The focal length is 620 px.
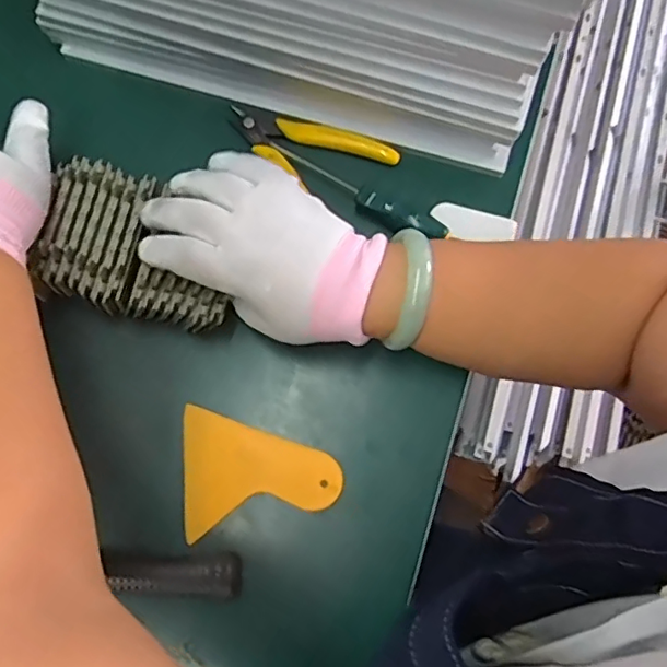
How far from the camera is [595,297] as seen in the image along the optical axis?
36.5 cm

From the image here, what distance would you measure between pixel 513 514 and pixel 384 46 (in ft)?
0.923

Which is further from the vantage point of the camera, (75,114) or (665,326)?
(75,114)

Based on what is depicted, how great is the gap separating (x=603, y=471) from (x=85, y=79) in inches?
17.13

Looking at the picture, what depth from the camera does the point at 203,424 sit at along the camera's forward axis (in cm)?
40.7

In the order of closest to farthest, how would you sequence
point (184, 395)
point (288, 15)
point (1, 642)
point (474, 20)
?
point (1, 642) < point (474, 20) < point (288, 15) < point (184, 395)

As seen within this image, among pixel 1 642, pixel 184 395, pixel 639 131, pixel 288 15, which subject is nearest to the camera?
pixel 1 642

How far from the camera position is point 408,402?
0.411 meters

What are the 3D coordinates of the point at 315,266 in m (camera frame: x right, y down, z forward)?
(-0.010, -0.038, 0.354)

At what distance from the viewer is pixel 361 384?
1.360 ft

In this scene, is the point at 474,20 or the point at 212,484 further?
the point at 212,484

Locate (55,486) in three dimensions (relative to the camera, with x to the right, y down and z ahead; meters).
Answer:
(-0.117, 0.064, 0.261)

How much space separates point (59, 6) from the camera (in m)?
0.425

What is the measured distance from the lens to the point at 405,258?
1.205 feet

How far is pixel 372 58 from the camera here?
1.273 ft

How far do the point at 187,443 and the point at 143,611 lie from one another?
0.104m

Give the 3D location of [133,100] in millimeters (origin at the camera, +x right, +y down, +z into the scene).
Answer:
(-146, -171, 454)

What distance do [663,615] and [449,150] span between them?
1.088 ft

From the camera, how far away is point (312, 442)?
40.6 centimetres

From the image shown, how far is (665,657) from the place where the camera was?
19.4cm

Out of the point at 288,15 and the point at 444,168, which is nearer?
the point at 288,15

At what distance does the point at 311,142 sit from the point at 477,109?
0.393ft

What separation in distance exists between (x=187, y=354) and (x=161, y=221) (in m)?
0.096
